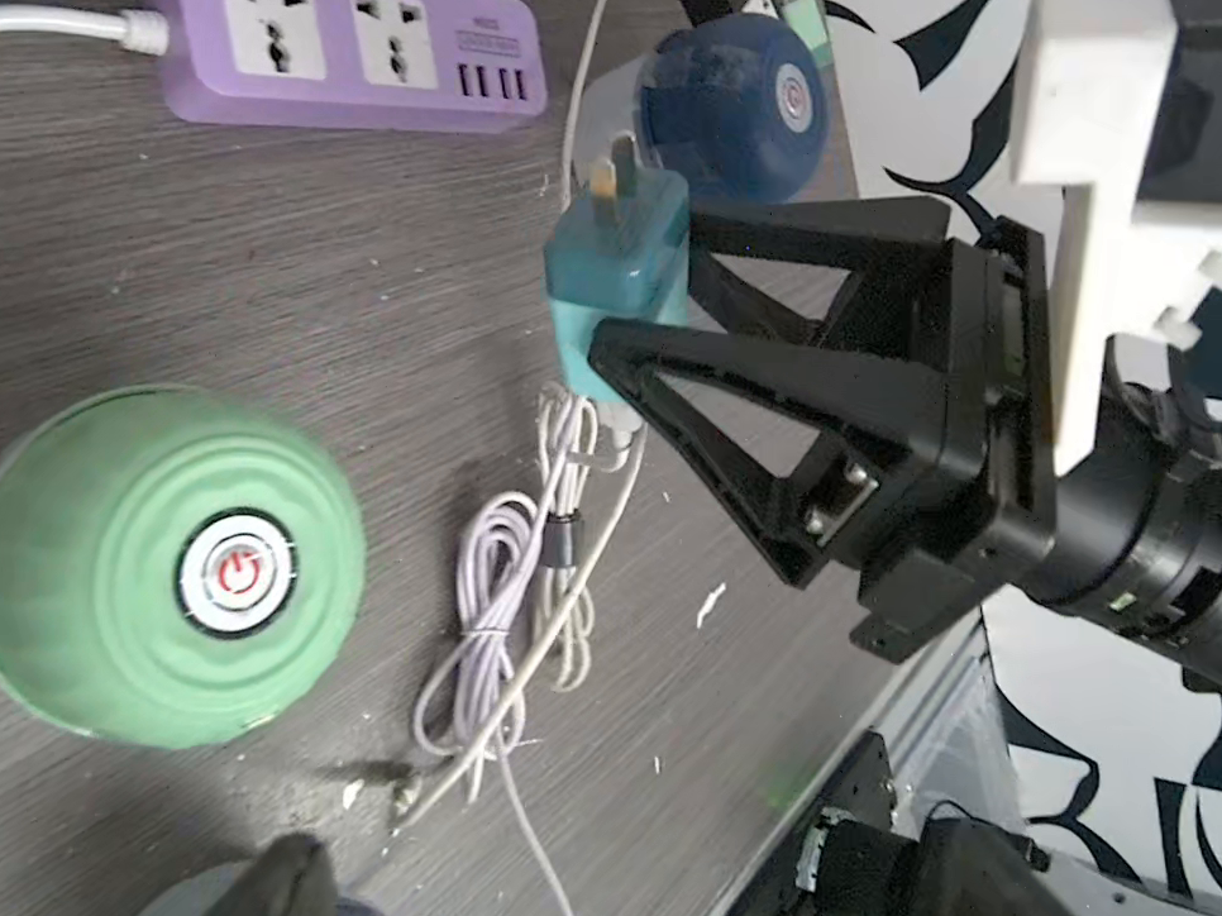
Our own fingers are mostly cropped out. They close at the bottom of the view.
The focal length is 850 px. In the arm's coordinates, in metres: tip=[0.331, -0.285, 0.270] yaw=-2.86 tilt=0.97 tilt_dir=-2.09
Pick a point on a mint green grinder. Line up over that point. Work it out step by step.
Mint green grinder: at (161, 545)
Where the gripper would land: (172, 709)
Error right in the image ≈ -0.006 m
Error up in the image ≈ 0.035 m
Image right, in the arm's axes = (cos(yaw), sin(yaw)) = (cos(-2.86), sin(-2.86)) = (-0.961, -0.278)
Image up, in the arm's axes = (-sin(yaw), cos(yaw)) = (0.278, -0.961)
Move = error right * image right + error up * image up = -0.006 * (-0.961, -0.278) + 0.035 * (0.278, -0.961) = (0.015, -0.032) m
Goal = tip + move = (0.331, -0.285) + (0.015, -0.032) = (0.346, -0.317) m
Distance to move = sqrt(0.015^2 + (-0.032)^2) = 0.035 m
Lined up before the move (within 0.02 m)? 0.035 >= 0.02, so no
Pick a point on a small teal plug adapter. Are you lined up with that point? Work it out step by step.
Small teal plug adapter: at (616, 251)
Where the gripper would land: (172, 709)
Error right in the image ≈ 0.063 m
Error up in the image ≈ 0.097 m
Image right, in the arm's axes = (cos(yaw), sin(yaw)) = (cos(-2.86), sin(-2.86)) = (-0.961, -0.278)
Image up, in the arm's axes = (-sin(yaw), cos(yaw)) = (0.278, -0.961)
Move = error right * image right + error up * image up = 0.063 * (-0.961, -0.278) + 0.097 * (0.278, -0.961) = (-0.034, -0.111) m
Goal = tip + move = (0.331, -0.285) + (-0.034, -0.111) = (0.297, -0.396) m
Distance to move = sqrt((-0.034)^2 + (-0.111)^2) = 0.116 m
Lined up (within 0.02 m)? 0.116 >= 0.02, so no
